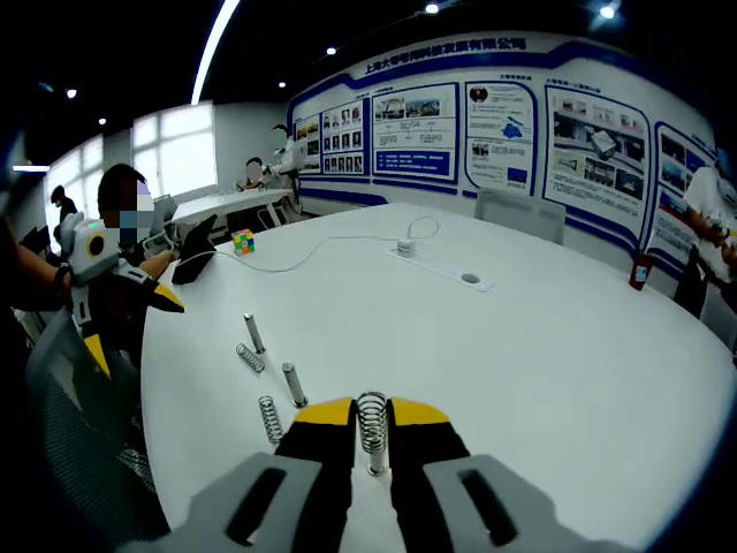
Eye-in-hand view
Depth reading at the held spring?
0.12 m

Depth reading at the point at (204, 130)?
2.81 m

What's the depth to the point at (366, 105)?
2.41 m

